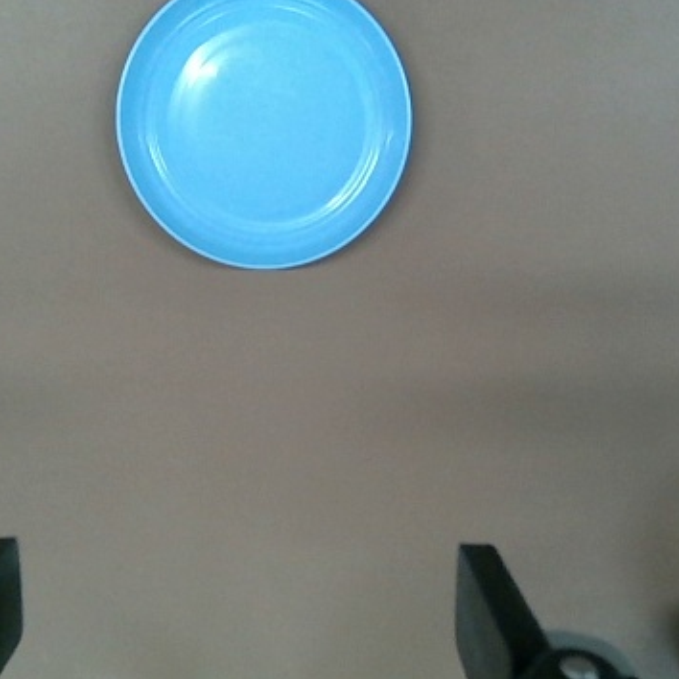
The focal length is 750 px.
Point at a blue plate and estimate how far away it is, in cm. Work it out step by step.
Pixel: (265, 119)
Edges: (117, 117), (409, 117)
Apparent span = 409 - 117 = 292 px
Actual span ≈ 19.8 cm
Depth = focal length * actual span / apparent span = 750 * 19.8 / 292 = 50.9 cm
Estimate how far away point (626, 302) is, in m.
0.545
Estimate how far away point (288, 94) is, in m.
0.510
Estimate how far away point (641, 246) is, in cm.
53.6
